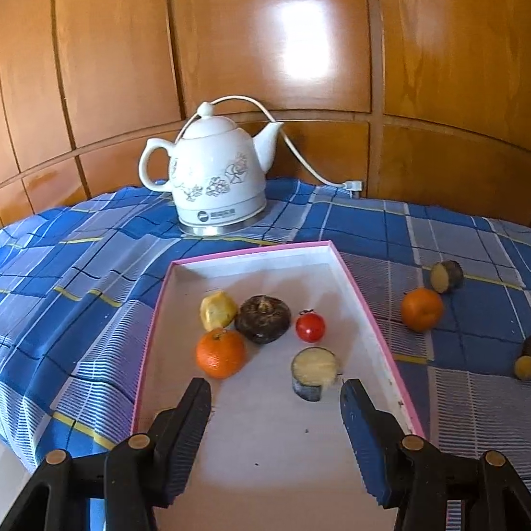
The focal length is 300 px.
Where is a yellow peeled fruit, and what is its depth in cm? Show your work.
Position in the image: (218, 310)
Endpoints: (199, 317), (236, 303)
Size in pixels = √((236 − 199)² + (317 − 303)²) = 40 px
Real size ≈ 3.5 cm
Distance = focal length × real size / size in pixels = 300 × 3.5 / 40 = 26.2 cm
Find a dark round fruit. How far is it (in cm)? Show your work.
Position in the image: (263, 319)
Endpoints: (245, 300), (281, 336)
Size in pixels = √((281 − 245)² + (336 − 300)²) = 51 px
Real size ≈ 4.6 cm
Distance = focal length × real size / size in pixels = 300 × 4.6 / 51 = 27.1 cm
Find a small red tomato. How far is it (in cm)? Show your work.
Position in the image: (310, 325)
Endpoints: (296, 318), (324, 335)
Size in pixels = √((324 − 296)² + (335 − 318)²) = 33 px
Real size ≈ 2.7 cm
Distance = focal length × real size / size in pixels = 300 × 2.7 / 33 = 24.5 cm
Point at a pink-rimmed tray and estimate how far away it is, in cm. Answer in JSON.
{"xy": [372, 330], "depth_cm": 23.1}
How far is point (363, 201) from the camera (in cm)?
49.8
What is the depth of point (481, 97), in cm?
32.8
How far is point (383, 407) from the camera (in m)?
0.20
